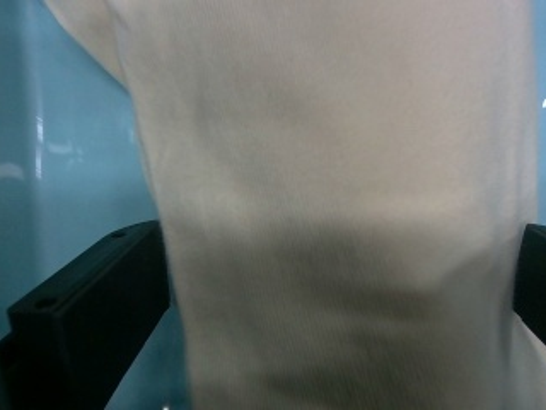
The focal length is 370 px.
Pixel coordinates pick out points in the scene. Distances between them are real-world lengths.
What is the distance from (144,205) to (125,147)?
0.02 m

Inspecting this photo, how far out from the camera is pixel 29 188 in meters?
0.11

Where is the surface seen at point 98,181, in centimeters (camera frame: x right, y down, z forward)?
(-4.9, -0.6, 10.8)

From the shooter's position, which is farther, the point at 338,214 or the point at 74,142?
the point at 74,142

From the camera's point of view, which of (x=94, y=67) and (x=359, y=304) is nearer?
(x=359, y=304)

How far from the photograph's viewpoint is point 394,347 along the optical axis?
6.9cm

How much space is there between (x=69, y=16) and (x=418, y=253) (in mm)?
106

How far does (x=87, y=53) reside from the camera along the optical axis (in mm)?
110

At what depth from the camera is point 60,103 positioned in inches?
4.32

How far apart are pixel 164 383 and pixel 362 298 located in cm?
6.2

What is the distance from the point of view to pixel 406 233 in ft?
0.22

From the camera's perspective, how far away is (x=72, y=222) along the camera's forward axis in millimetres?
108

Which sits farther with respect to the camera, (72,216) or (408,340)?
(72,216)

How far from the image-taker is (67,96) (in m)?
0.11

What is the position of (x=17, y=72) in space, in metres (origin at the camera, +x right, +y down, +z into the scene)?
(-0.071, -0.037, 0.109)

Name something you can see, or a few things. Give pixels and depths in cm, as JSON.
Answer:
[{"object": "white cloth", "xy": [333, 205], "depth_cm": 6.9}]

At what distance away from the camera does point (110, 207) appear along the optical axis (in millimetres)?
108
